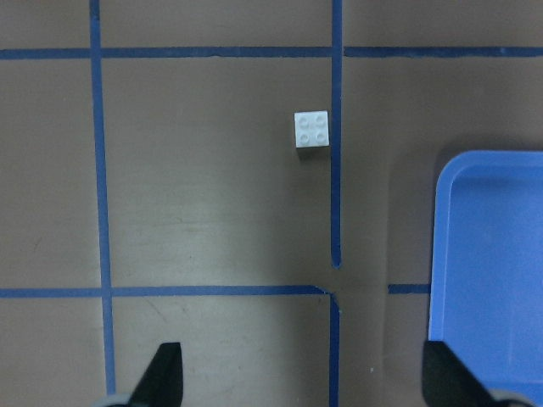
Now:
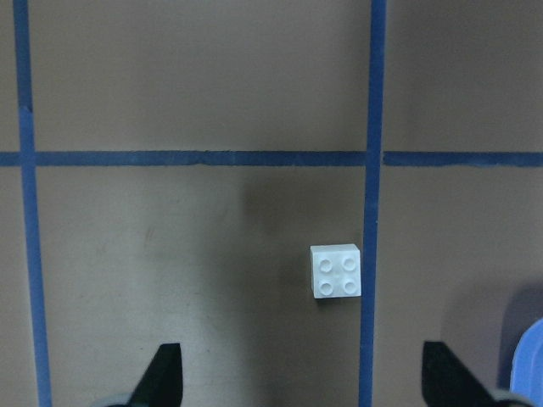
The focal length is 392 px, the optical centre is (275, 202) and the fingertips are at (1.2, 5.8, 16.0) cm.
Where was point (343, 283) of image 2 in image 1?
[315, 135]
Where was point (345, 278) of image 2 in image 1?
[317, 131]
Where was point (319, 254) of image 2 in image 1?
[299, 114]
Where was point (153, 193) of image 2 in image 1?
[183, 80]
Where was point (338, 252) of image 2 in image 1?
[313, 115]
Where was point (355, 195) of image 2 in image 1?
[324, 77]
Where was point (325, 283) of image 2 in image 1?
[303, 134]
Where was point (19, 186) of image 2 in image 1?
[89, 73]
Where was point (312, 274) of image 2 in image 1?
[295, 131]
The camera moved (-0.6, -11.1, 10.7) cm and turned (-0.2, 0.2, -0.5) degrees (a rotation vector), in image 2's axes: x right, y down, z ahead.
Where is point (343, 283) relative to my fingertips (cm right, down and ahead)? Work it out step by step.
Match in image 1: (315, 135)
Lens distortion: small
With the camera's turn undone = (315, 135) rotated by (0.2, -0.2, 0.5) degrees = (314, 134)
Disparity in y = 134 - 283 = -149 px
Pixels from centre = 134 - 202 = -68 px
Depth = (focal length * move down - pixels from centre * move ahead) / disparity = (392 * (-11.1) - (-68) * 10.7) / (-149) = (-4351.2 - (-727.6)) / (-149) = -3623.6 / (-149) = 24.3 cm
Right of the camera = (x - centre x) * depth / focal length = (343 - 275) * 24.3 / 392 = 4.2 cm
Down from the camera = (y - centre y) * depth / focal length = (283 - 202) * 24.3 / 392 = 5.0 cm
From the fingertips = (right, down, depth) - fingertips = (4.2, 5.0, 24.3) - (1.2, 5.8, 16.0) = (3.0, -0.8, 8.3) cm
If I closed now, would that point be between the fingertips? no
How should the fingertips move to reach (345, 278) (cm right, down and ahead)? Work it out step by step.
Match in image 1: (317, 131)
Lens distortion: small
With the camera's turn undone = (317, 131) rotated by (0.2, -0.2, 0.5) degrees = (316, 130)
Disparity in y = 130 - 278 = -148 px
Pixels from centre = 130 - 202 = -72 px
Depth = (focal length * move down - pixels from centre * move ahead) / disparity = (392 * (-11.1) - (-72) * 10.7) / (-148) = (-4351.2 - (-770.4)) / (-148) = -3580.8 / (-148) = 24.2 cm
Right of the camera = (x - centre x) * depth / focal length = (345 - 275) * 24.2 / 392 = 4.3 cm
Down from the camera = (y - centre y) * depth / focal length = (278 - 202) * 24.2 / 392 = 4.7 cm
From the fingertips = (right, down, depth) - fingertips = (4.3, 4.7, 24.2) - (1.2, 5.8, 16.0) = (3.1, -1.1, 8.2) cm
If I closed now, would that point be between the fingertips? no
